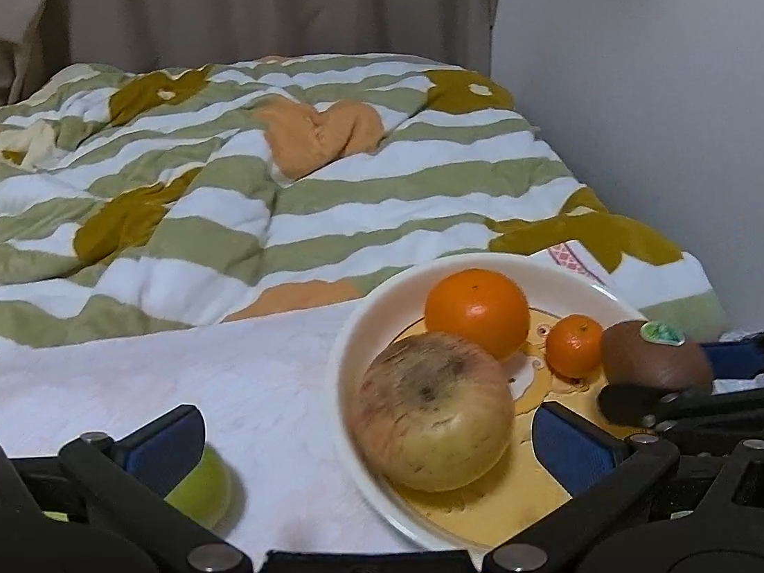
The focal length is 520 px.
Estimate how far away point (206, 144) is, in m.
0.804
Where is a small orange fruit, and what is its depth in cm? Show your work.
Position in the image: (481, 307)
Endpoints: (432, 288), (529, 329)
Span in the image = √((529 − 432)² + (329 − 288)²) = 105 px
Physical span ≈ 5.9 cm
Depth = focal length × physical span ÷ span in the image = 520 × 5.9 ÷ 105 = 29.2 cm
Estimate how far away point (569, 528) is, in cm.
6.8
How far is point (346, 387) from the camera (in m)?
0.258
